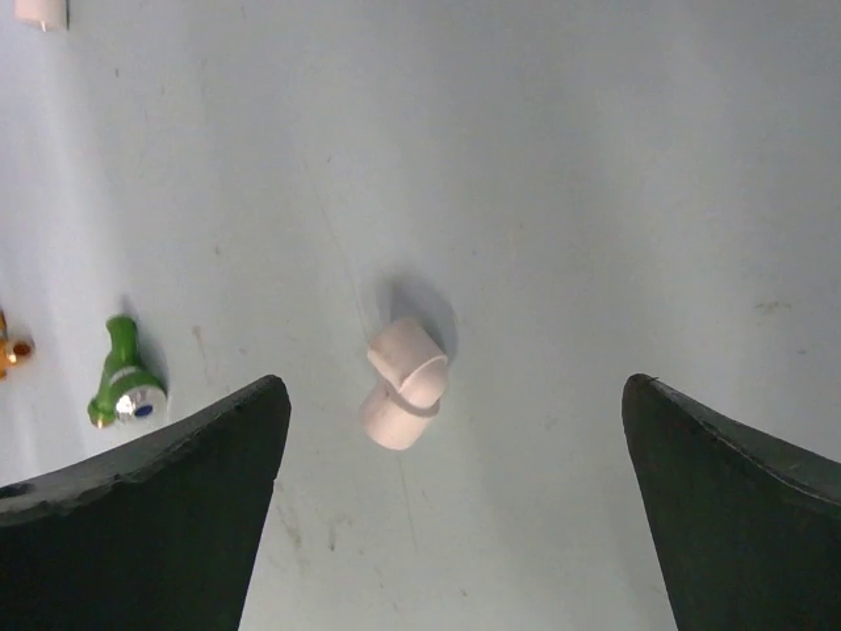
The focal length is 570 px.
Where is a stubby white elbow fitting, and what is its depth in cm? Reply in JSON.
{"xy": [394, 423], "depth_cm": 30.5}
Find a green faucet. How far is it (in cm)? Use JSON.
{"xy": [132, 397], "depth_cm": 44.8}
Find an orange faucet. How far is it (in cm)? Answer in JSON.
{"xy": [3, 351], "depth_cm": 59.3}
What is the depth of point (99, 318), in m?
0.521
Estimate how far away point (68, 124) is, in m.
0.508
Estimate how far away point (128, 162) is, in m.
0.466
